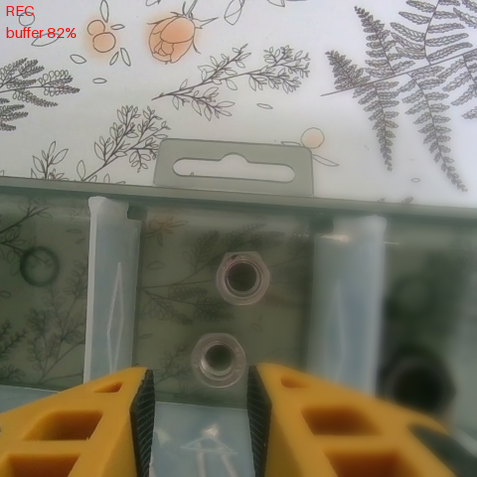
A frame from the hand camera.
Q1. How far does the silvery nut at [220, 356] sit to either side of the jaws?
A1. Right 0.3 inches

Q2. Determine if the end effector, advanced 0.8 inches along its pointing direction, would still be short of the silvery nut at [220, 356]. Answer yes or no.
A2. Yes

